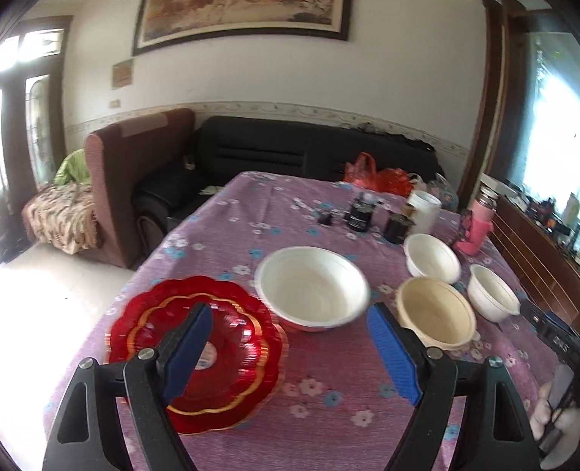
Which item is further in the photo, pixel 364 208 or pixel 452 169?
pixel 452 169

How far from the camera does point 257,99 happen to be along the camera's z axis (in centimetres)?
157.2

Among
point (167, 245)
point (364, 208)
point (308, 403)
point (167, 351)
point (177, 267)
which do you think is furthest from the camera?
point (364, 208)

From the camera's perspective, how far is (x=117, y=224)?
1104 millimetres

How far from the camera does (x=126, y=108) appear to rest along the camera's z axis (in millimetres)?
1620

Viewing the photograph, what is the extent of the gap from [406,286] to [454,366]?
294mm

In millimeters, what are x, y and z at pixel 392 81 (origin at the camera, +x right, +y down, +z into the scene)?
(770, -1170, 1361)

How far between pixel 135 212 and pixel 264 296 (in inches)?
53.00

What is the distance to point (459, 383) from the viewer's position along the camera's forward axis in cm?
5.4

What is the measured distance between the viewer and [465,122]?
1389 mm

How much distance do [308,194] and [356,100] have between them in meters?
1.29

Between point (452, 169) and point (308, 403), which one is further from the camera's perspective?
point (452, 169)

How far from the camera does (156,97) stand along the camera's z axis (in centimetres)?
157.6

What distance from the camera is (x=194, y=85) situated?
1.53 meters

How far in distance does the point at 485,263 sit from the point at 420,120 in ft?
4.95

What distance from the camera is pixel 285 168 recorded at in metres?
1.52

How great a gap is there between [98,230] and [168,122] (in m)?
0.85

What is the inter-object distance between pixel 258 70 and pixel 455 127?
1656 mm

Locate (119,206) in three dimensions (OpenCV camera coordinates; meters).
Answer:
(-0.987, -0.174, 1.086)

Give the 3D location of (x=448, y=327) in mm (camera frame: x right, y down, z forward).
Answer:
(264, 151, 299)

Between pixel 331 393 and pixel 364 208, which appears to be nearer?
pixel 331 393

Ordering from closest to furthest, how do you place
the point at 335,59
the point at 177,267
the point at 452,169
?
the point at 177,267 → the point at 335,59 → the point at 452,169

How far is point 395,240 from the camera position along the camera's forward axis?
1.647 feet
